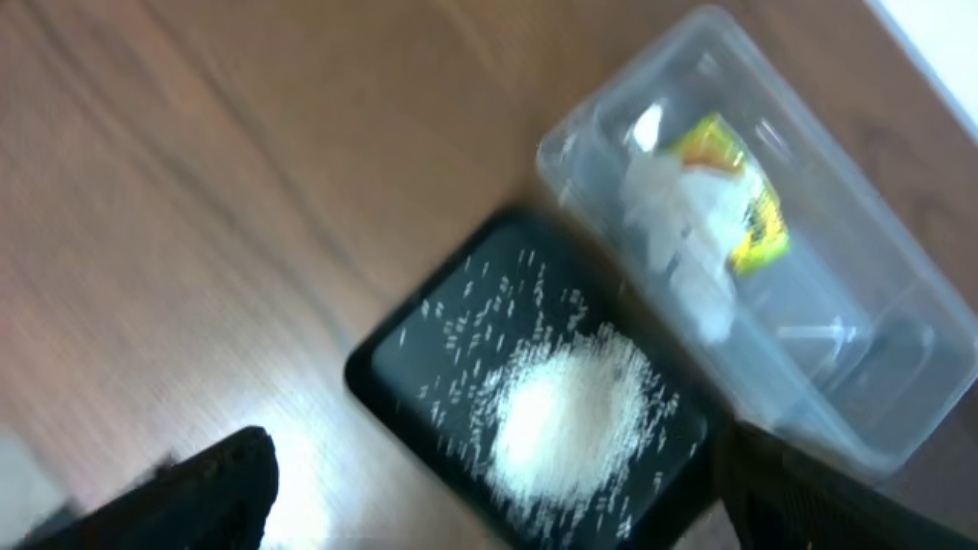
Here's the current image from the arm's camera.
Input: What is the Euclidean distance from the gripper fingertips to the black tray near (x=413, y=344)? Measure in cm. Don't use digits.
Output: Thirty centimetres
